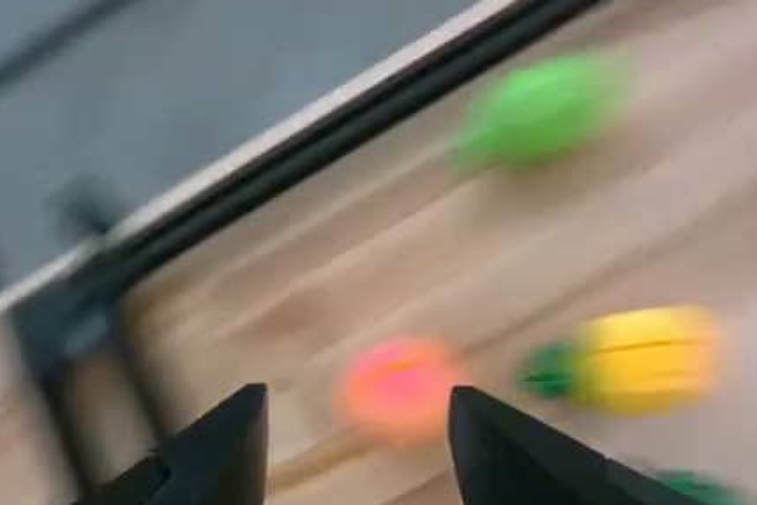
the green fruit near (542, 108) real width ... 0.047 m
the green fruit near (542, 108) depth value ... 0.274 m
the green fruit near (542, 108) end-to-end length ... 0.097 m
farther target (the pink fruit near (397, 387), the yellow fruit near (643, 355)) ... the pink fruit
